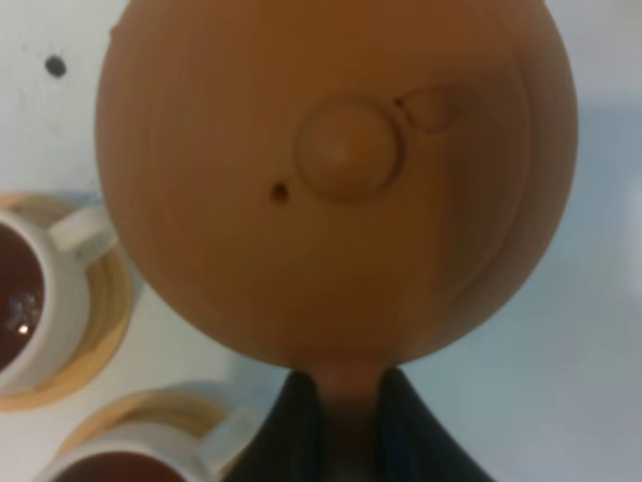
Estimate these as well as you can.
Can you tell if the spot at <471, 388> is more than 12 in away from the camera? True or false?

False.

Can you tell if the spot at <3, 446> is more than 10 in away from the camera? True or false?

False.

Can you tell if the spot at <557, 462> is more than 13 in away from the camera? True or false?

False.

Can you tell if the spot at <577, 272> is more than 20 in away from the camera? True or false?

False.

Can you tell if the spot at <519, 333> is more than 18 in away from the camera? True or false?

False.

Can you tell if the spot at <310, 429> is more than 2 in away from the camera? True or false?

True.

